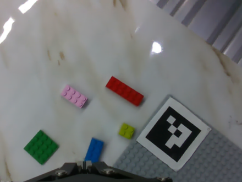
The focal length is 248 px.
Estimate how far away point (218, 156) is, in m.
0.317
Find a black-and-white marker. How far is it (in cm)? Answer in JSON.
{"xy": [173, 133], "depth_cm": 31.7}
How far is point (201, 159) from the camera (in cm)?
31.7
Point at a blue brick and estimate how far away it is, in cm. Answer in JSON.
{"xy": [94, 150], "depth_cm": 31.3}
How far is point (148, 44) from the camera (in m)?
0.326
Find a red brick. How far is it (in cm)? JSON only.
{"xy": [124, 90], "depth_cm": 31.4}
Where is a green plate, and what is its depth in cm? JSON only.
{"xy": [42, 146], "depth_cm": 31.8}
